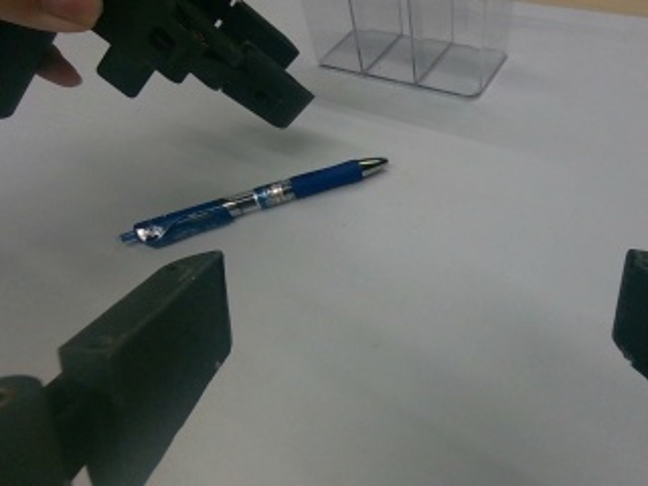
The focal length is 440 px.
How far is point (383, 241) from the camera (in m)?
0.219
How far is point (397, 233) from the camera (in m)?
0.221
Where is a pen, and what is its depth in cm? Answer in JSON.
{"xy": [173, 227], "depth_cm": 23.2}
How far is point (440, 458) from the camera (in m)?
0.157
